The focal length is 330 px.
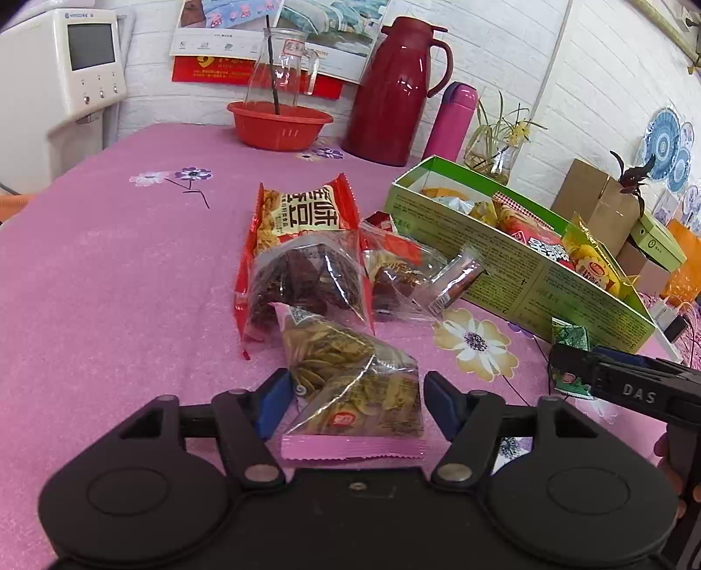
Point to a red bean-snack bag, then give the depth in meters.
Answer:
(302, 215), 0.241 meters

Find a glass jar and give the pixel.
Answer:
(286, 79)

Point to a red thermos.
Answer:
(394, 88)

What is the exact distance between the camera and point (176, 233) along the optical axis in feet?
0.777

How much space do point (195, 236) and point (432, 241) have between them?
7.63 inches

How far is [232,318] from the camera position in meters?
0.188

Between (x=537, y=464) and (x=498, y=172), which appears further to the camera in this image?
(x=498, y=172)

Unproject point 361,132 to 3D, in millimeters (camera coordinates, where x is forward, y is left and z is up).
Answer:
(539, -5, 306)

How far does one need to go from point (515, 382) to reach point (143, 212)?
0.346 meters

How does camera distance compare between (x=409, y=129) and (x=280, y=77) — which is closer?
(x=280, y=77)

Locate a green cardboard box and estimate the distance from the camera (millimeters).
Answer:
(517,268), 236 millimeters

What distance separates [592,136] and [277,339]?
3.355 feet

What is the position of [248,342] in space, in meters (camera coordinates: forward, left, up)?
(0.176, 0.062, -0.023)

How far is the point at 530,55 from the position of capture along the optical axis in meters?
0.534

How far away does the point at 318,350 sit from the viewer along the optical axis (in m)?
0.135

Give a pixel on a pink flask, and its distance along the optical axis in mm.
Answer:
(451, 119), 500 mm

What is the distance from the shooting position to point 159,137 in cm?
43.3

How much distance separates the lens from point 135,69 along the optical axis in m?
0.425

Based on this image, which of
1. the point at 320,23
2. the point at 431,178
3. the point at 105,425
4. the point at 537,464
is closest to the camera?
the point at 537,464

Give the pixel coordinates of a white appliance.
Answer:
(61,75)

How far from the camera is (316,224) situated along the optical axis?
0.795 ft

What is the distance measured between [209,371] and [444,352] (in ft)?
0.484

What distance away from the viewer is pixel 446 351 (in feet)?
0.707
